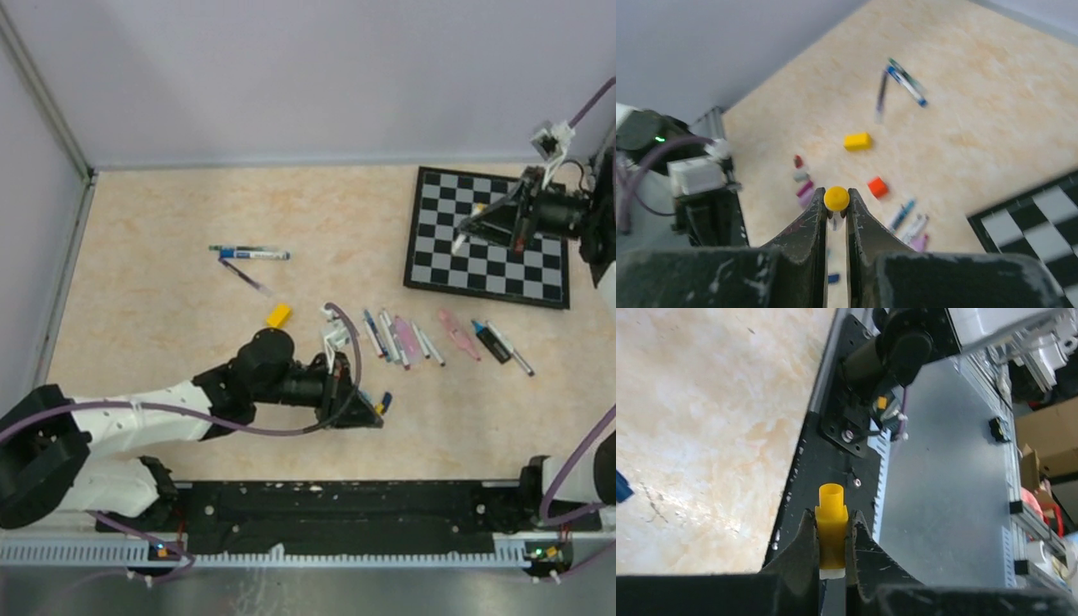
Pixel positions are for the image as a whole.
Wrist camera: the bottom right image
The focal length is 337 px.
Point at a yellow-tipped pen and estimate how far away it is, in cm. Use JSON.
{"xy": [831, 499], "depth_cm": 12.4}
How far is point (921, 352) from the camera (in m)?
0.31
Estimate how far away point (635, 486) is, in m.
0.22
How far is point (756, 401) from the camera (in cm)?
31.4
